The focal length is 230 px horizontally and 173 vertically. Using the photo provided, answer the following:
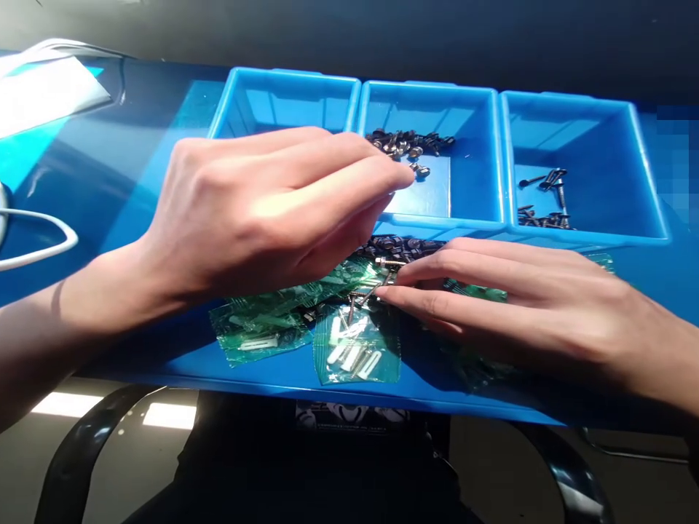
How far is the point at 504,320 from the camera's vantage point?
102mm

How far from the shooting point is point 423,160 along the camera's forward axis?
0.21 meters

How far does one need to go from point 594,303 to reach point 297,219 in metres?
0.11

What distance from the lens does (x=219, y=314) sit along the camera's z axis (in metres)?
0.15

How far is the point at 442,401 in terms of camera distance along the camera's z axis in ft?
0.55

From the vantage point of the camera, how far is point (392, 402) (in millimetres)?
162

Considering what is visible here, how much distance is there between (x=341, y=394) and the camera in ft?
0.51

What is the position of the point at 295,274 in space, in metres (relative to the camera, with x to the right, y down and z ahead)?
(-0.025, 0.008, 0.105)

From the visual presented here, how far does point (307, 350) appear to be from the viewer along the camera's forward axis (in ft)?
0.52

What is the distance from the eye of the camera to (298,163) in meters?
0.07

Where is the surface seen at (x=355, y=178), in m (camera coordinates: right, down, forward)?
(0.002, -0.036, 0.074)

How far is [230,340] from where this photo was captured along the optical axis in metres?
0.15

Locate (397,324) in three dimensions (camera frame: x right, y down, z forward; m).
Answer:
(0.034, 0.060, 0.174)
